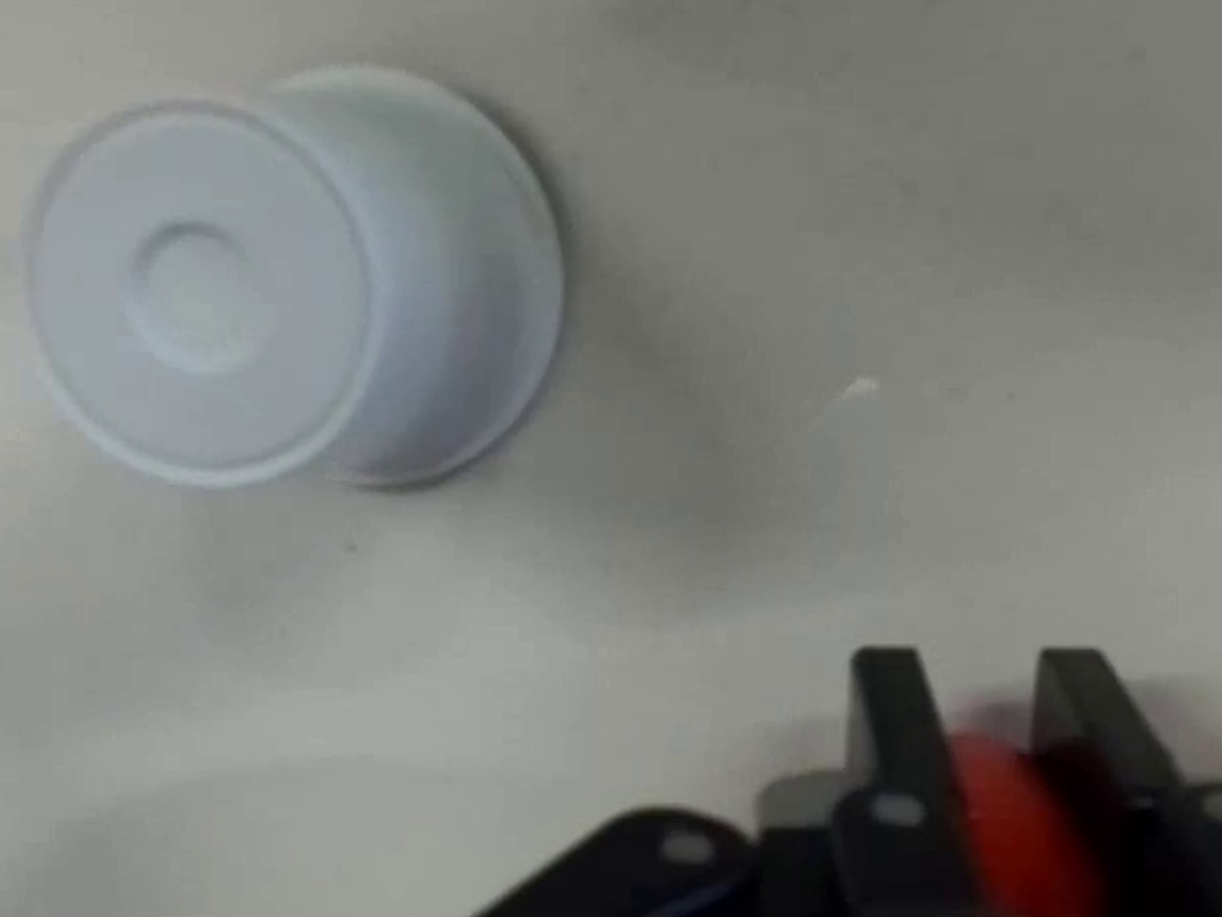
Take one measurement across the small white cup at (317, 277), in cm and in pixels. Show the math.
True span ≈ 6.0 cm
Edge pixels: (27, 277), (561, 277)
Span in pixels = 561 - 27 = 534 px
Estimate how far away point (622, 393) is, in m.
0.180
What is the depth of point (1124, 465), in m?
0.172
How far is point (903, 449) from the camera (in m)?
0.176
